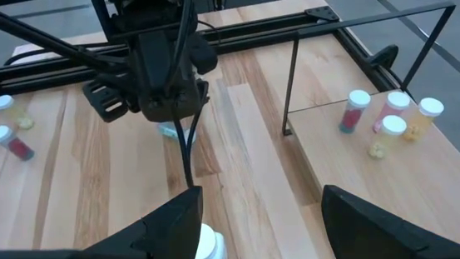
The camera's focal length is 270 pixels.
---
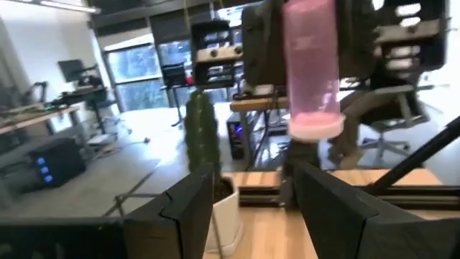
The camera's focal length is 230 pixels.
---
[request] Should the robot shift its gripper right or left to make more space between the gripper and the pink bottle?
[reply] left
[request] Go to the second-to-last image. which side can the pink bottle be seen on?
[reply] right
